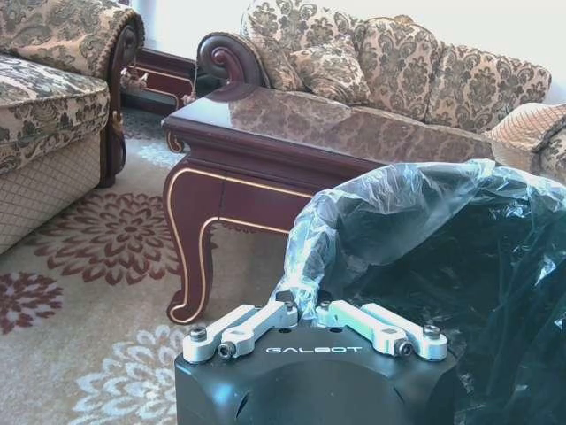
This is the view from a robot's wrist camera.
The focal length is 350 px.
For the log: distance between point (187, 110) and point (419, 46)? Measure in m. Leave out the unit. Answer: 2.057
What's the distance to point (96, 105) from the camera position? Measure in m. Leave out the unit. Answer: 1.027
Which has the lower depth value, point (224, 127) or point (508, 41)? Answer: point (224, 127)
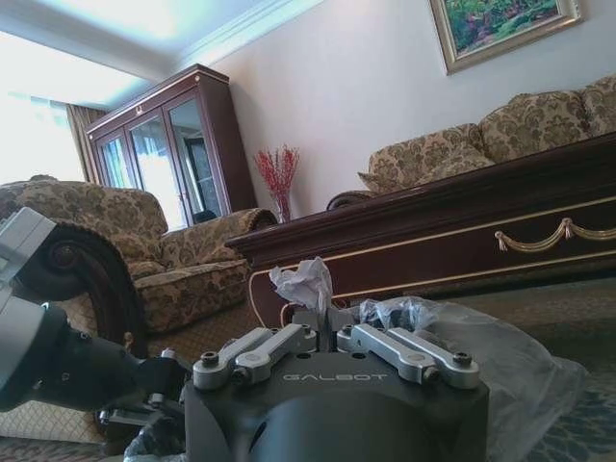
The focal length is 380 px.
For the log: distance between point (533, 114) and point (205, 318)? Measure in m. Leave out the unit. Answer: 2.139
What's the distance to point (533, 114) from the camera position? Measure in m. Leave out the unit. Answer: 2.181
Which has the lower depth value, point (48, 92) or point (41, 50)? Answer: point (41, 50)
